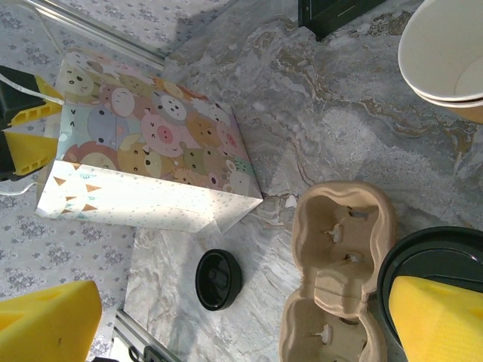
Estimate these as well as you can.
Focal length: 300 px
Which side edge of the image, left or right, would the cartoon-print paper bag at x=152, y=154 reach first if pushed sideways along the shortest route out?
Left
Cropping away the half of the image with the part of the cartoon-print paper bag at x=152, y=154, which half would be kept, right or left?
Right
